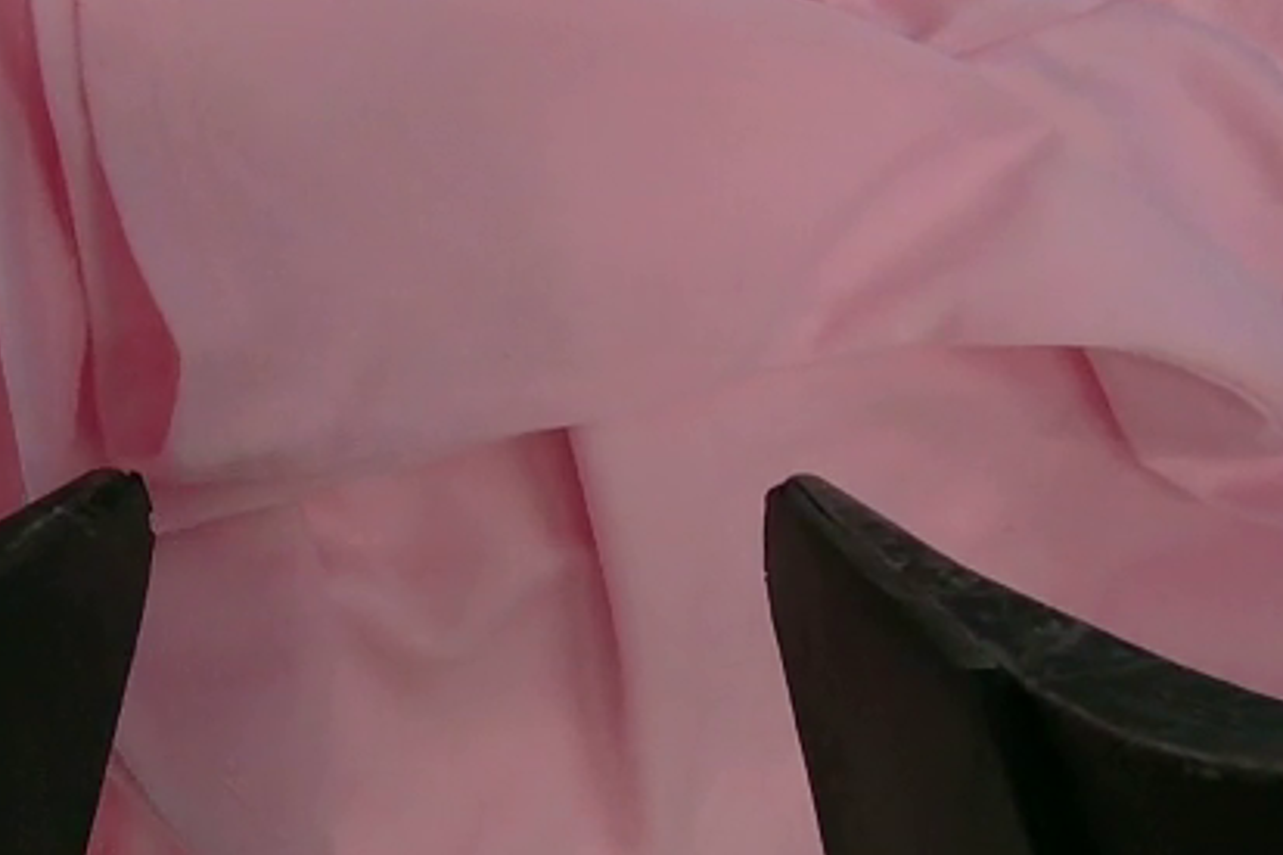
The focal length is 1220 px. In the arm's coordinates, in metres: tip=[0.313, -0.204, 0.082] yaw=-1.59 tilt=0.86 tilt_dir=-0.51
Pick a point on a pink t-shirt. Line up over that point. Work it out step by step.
Pink t-shirt: at (467, 234)
Where the gripper would land: (328, 429)
Offset right in the image ≈ 0.026 m
Offset up in the image ≈ 0.029 m
Image right, in the arm's axes = (cos(yaw), sin(yaw)) = (cos(-1.59), sin(-1.59)) = (-0.019, -1.000)
Image up, in the arm's axes = (-sin(yaw), cos(yaw)) = (1.000, -0.019)
Move = offset right * image right + offset up * image up = 0.026 * (-0.019, -1.000) + 0.029 * (1.000, -0.019) = (0.029, -0.027) m
New position = tip + move = (0.313, -0.204) + (0.029, -0.027) = (0.342, -0.231) m
Length of the move = sqrt(0.029^2 + (-0.027)^2) = 0.040 m
Lined up before the move (within 0.02 m)? 0.040 >= 0.02, so no
